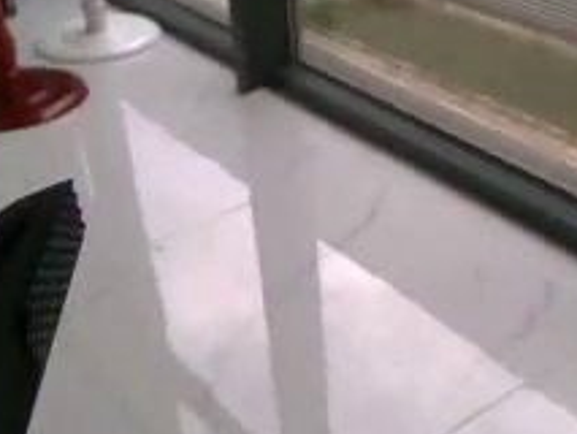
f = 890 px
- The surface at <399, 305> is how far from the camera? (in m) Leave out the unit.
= 1.322
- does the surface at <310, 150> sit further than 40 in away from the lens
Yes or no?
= Yes
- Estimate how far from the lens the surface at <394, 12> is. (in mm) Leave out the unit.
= 1645
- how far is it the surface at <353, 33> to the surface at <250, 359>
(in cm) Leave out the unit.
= 77.6
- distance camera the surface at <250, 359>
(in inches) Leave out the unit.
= 49.6
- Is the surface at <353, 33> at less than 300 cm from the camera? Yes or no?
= Yes
